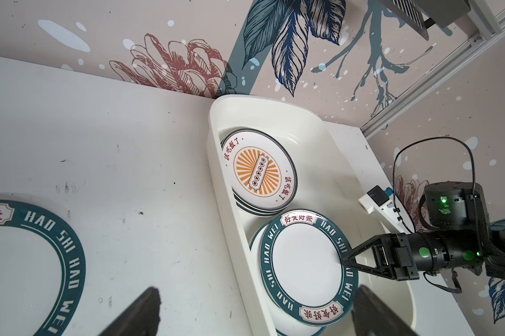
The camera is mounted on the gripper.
- Is the gap between the fingertips and the plate at [310, 284] smaller than 27 inches? True or false?
- True.
